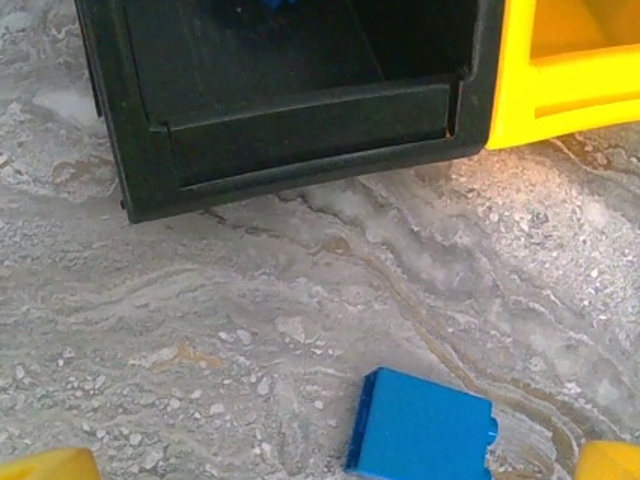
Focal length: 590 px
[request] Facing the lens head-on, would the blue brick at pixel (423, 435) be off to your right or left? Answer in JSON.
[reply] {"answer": "left"}
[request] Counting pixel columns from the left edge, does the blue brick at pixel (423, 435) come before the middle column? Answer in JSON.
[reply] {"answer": "no"}
